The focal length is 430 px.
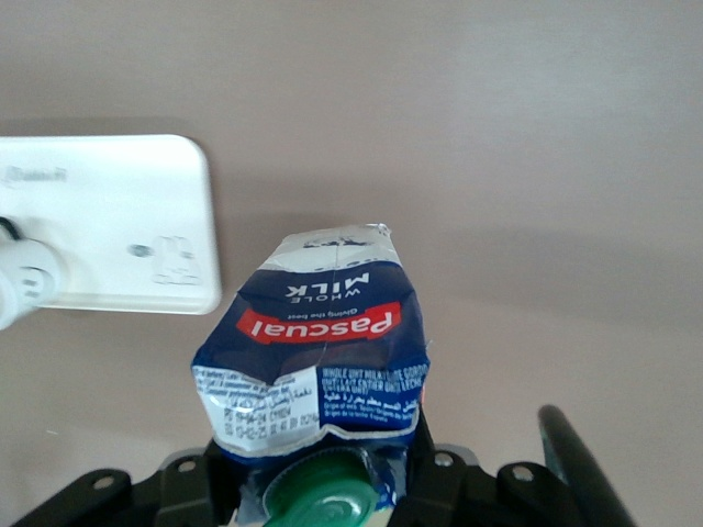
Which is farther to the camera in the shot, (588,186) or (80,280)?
(80,280)

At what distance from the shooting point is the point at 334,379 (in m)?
0.107

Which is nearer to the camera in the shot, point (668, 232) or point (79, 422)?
point (668, 232)

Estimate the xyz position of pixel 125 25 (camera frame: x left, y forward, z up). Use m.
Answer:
(0.247, 0.455, 0.260)

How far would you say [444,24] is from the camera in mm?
413

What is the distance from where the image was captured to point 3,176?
52.6cm

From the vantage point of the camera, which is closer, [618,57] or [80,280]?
[618,57]

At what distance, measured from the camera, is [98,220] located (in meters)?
0.527

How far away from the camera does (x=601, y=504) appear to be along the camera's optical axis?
3.55 inches

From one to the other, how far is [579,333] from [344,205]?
0.310 metres

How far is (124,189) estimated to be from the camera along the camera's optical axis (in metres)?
0.509

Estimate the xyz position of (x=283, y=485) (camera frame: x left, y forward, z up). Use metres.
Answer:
(0.018, 0.109, -0.057)

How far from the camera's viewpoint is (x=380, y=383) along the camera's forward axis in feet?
0.354

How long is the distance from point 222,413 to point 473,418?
1.647 ft

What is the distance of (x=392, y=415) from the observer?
111 mm

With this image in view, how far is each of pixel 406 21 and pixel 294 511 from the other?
17.29 inches

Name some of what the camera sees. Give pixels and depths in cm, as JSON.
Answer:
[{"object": "carton", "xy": [320, 352], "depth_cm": 11.5}]

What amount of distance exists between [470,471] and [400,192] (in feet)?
1.251
